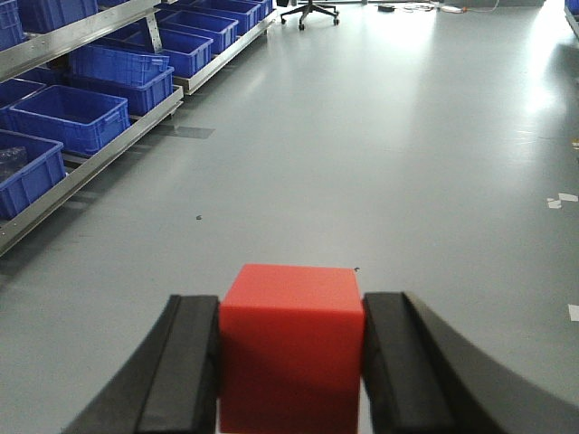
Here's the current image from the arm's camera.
The estimated depth of the surface at column 422, row 150 from the camera is 2.3 m.
Relative to the camera, the surface at column 362, row 41 sits at a depth of 3.9 m.
The camera sees the surface at column 225, row 189 at a depth of 2.1 m.
For the surface at column 457, row 261 versus the surface at column 321, row 158, closer to the camera is the surface at column 457, row 261.
The distance between the camera and the surface at column 4, row 339 comes out to 1.4 m.
The scene depth at the surface at column 410, row 256 is 1.6 m.
